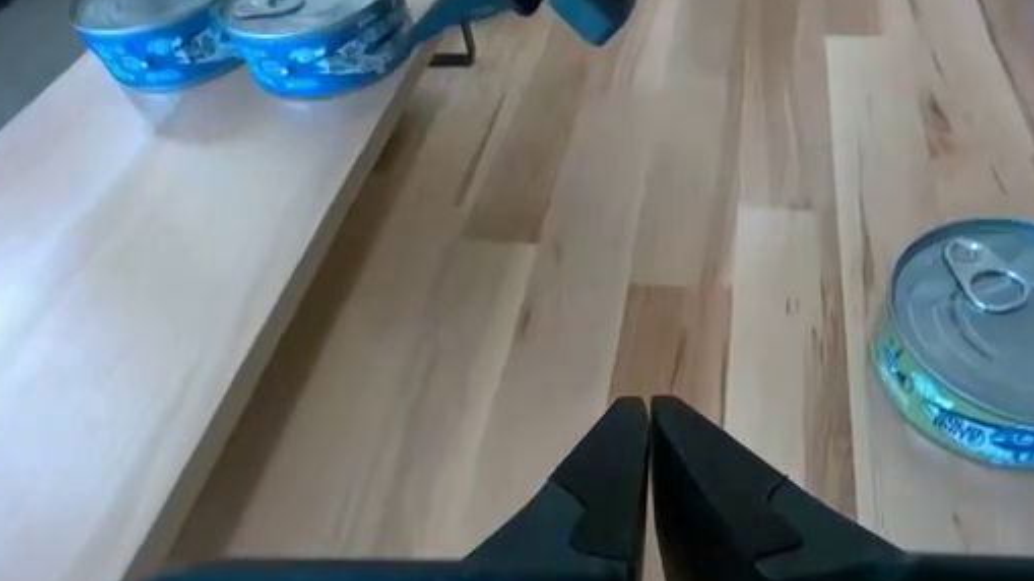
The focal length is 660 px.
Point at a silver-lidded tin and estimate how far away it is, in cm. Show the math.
Location: (311, 15)
Edge pixels: (235, 46), (405, 5)
Apparent span = √((405 − 235)² + (46 − 5)²) = 175 px
Physical span ≈ 7.8 cm
Distance = focal length × physical span ÷ apparent span = 660 × 7.8 ÷ 175 = 29.4 cm
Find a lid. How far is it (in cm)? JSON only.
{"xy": [1028, 317], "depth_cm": 21.7}
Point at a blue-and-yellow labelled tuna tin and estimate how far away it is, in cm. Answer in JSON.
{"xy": [145, 23], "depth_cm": 30.3}
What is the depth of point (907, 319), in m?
0.22
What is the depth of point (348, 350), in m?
0.28
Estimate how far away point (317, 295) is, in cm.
29.5
